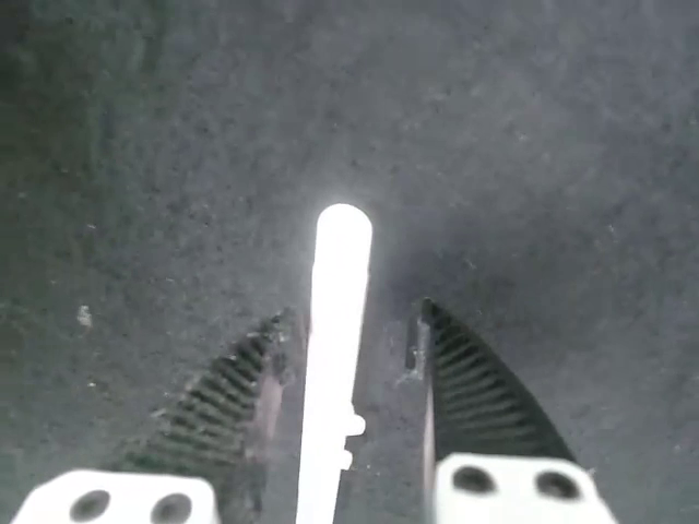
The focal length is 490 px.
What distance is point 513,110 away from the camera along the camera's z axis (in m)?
0.108

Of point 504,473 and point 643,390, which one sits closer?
point 504,473

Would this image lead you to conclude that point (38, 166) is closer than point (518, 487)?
No

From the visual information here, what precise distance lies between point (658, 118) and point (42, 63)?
136 millimetres

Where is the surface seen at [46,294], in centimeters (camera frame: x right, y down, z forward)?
(-8.7, 0.9, 13.8)

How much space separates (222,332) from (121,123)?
61 mm

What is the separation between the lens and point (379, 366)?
146 mm

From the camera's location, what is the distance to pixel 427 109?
107 mm

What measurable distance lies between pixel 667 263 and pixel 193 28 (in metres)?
0.124

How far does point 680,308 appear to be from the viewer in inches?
5.14

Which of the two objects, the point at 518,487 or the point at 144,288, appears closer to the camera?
the point at 518,487

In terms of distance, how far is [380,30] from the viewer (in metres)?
0.100

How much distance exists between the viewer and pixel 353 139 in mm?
110

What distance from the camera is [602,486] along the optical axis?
165 mm

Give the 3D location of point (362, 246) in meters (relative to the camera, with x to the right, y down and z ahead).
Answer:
(0.001, -0.004, 0.125)

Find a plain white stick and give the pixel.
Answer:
(335, 329)

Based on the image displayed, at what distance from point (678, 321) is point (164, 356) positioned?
145 millimetres

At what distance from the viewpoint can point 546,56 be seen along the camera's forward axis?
10.3 centimetres
